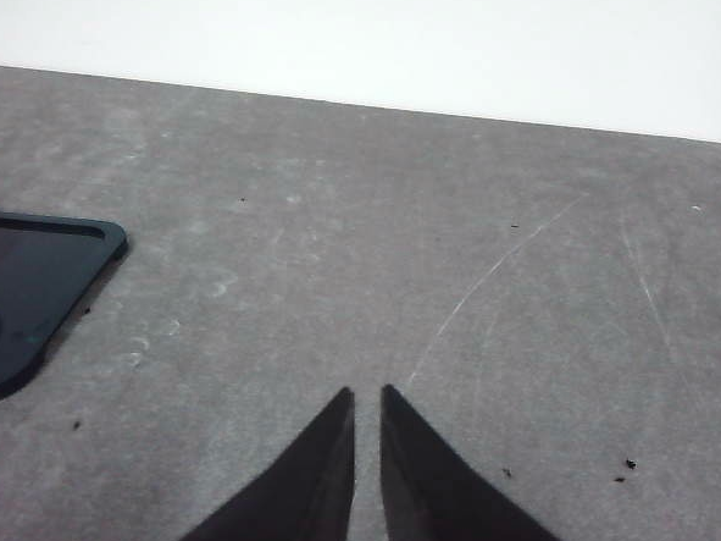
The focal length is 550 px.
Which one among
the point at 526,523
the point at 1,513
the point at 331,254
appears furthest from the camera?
the point at 331,254

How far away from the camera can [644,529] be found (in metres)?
0.24

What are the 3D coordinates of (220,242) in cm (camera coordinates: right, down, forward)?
(-10.0, -2.0, 39.4)

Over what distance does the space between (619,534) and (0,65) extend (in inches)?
31.12

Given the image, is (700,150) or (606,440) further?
(700,150)

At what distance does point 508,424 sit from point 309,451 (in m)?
0.21

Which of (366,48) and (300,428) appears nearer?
(300,428)

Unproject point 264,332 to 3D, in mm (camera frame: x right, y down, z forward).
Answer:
(-55, 36, 317)

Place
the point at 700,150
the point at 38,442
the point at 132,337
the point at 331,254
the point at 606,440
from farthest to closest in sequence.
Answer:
the point at 700,150 > the point at 331,254 > the point at 132,337 > the point at 606,440 > the point at 38,442

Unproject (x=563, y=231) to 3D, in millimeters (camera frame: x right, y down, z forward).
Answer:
(172, -33, 468)

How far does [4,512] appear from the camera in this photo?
8.36 inches

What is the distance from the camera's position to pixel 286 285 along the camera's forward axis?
0.36m

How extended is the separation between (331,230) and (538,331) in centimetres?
17.2

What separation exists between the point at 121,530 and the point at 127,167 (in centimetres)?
34.4

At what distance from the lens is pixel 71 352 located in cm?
28.8

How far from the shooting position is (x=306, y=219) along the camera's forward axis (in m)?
0.44

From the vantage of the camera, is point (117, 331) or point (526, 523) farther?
point (117, 331)

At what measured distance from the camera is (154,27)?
656mm

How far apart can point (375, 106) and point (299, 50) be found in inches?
4.48

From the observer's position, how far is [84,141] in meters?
0.52

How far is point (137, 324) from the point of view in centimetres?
31.2

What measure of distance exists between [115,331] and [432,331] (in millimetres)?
181

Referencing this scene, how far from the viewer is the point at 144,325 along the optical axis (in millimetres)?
312
